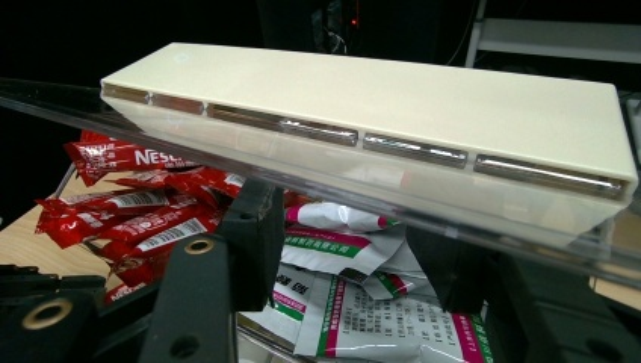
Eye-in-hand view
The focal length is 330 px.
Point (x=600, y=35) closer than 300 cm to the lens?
Yes
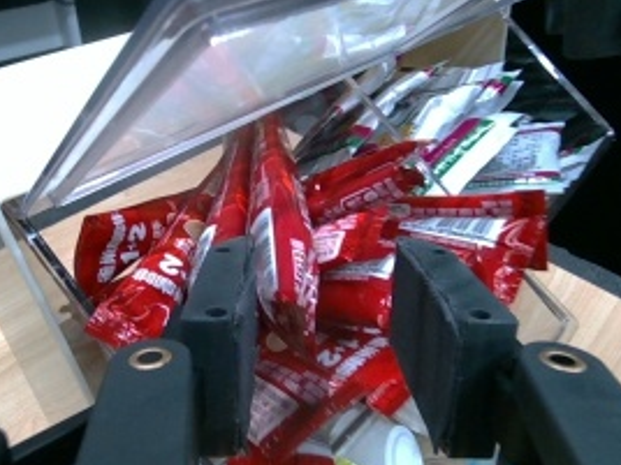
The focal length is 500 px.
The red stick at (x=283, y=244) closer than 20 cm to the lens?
Yes
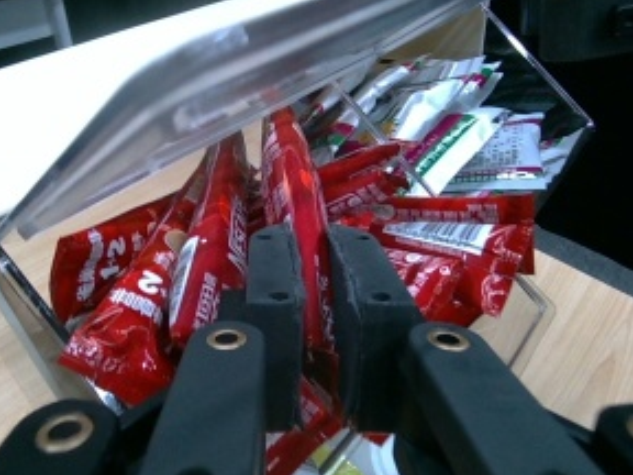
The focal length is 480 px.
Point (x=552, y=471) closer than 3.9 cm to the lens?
No
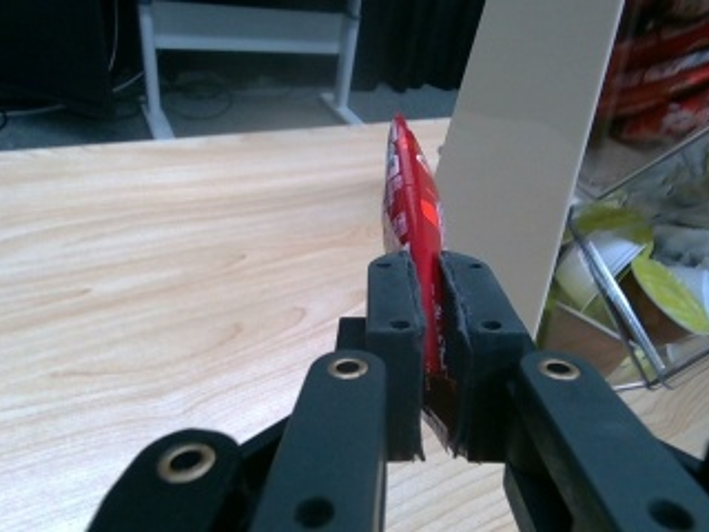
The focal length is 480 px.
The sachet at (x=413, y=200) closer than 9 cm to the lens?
No
